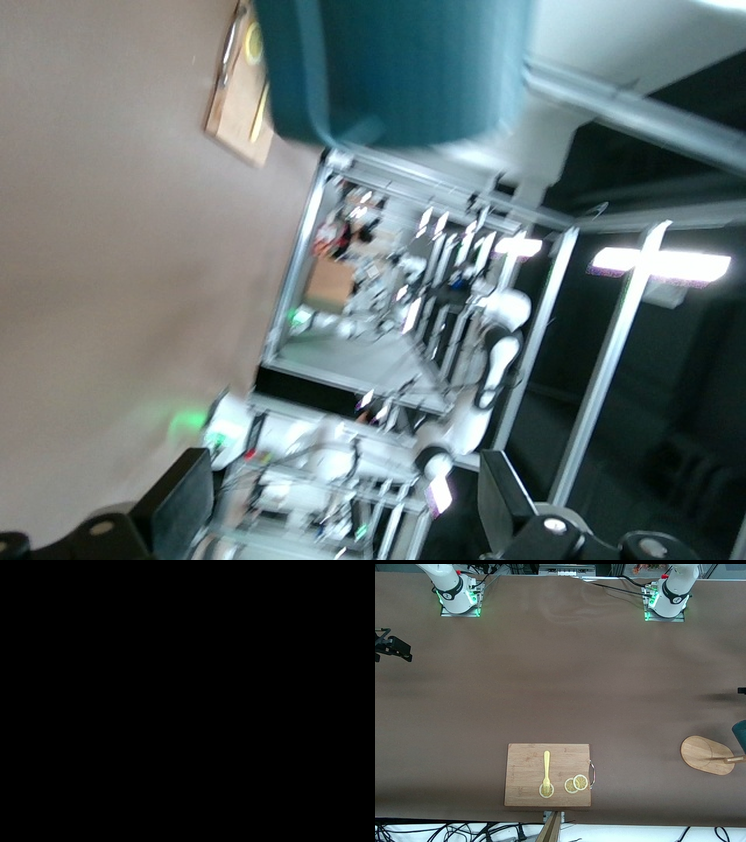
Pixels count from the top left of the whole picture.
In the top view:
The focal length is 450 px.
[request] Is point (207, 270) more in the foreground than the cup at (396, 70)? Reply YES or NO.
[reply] NO
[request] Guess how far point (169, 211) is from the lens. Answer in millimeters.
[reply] Roughly 592 mm from the viewpoint.
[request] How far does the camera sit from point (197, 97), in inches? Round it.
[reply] It's about 23 in away.
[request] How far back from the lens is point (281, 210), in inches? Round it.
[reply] The camera is 56 in from point (281, 210).
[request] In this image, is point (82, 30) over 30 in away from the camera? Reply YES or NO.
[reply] NO
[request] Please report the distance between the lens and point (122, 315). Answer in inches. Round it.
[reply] Around 22 in.
